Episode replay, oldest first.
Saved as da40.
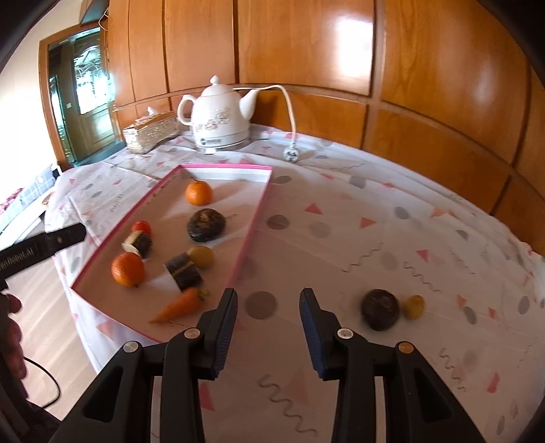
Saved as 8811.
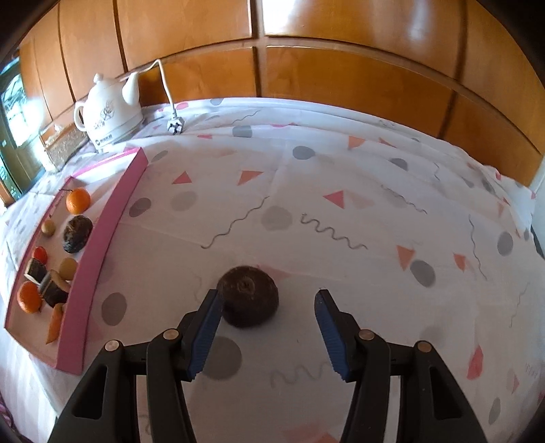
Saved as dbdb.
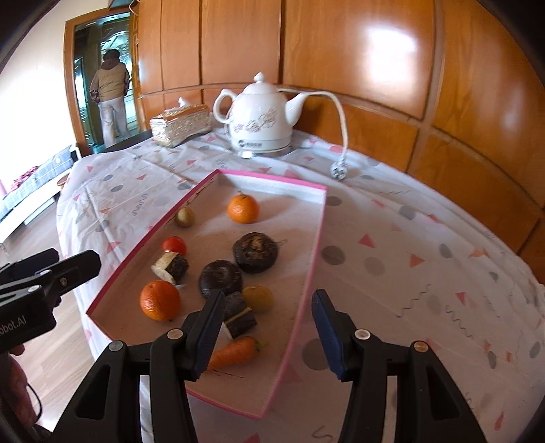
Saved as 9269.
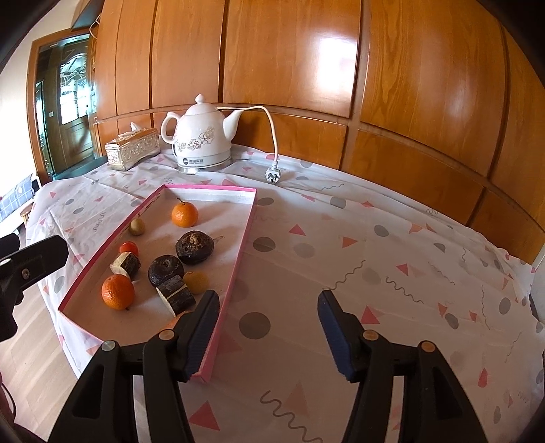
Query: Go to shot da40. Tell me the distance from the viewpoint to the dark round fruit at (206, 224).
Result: Looks like 235 mm.
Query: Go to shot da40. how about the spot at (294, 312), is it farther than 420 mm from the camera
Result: no
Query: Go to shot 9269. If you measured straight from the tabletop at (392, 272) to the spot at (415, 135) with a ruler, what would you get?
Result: 321 mm or so.
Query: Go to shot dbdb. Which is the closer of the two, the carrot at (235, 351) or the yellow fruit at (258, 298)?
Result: That's the carrot.
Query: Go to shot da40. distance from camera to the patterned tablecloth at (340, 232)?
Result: It's roughly 269 mm from the lens.
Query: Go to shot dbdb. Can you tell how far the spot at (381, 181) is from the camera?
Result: That's 382 mm.
